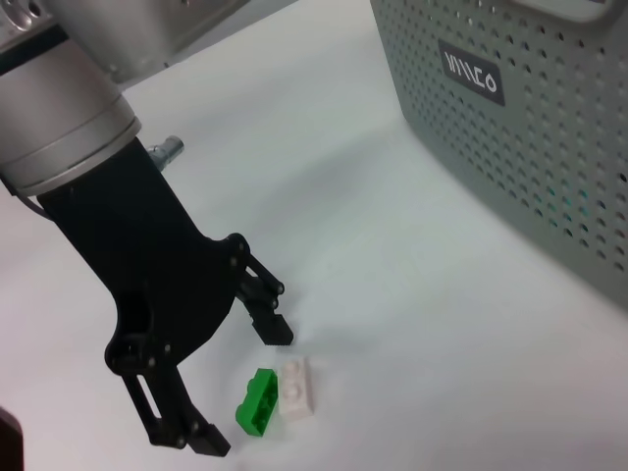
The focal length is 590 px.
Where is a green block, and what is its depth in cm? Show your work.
Location: (257, 400)
Edges: (245, 432), (273, 370)
Size in the image = sqrt((273 - 245)**2 + (432 - 370)**2) = 68 px
True size ~ 3.4 cm
Depth = focal length * true size / size in the image = 590 * 3.4 / 68 = 29.5 cm
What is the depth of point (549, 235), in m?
0.31
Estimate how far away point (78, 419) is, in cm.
36.2
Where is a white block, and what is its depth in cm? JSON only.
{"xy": [296, 386], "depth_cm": 31.3}
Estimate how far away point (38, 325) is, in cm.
44.4
